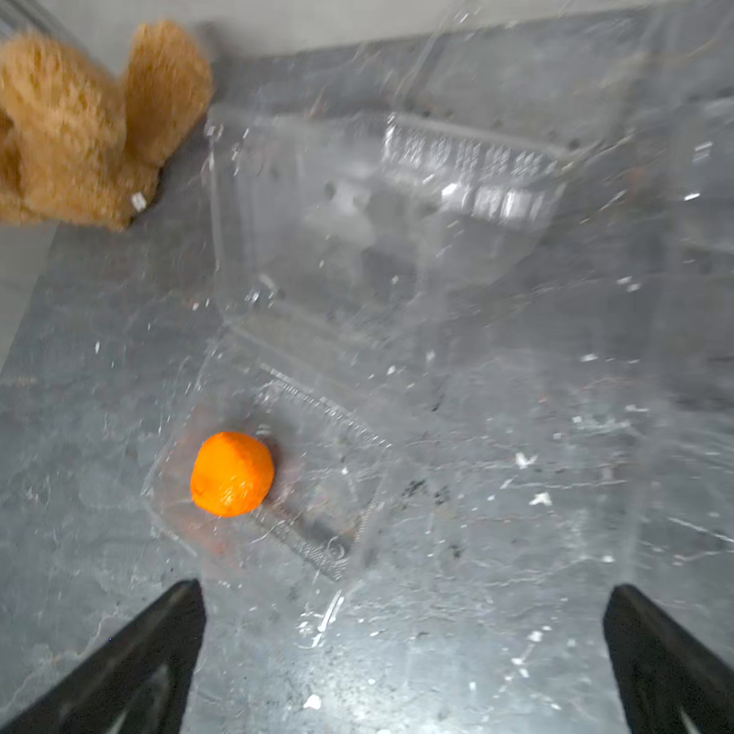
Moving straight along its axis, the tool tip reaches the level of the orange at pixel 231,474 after 16.3 centimetres.
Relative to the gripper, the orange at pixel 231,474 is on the left.
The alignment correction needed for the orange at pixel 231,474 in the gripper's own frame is 12.6 centimetres left and 10.2 centimetres down.
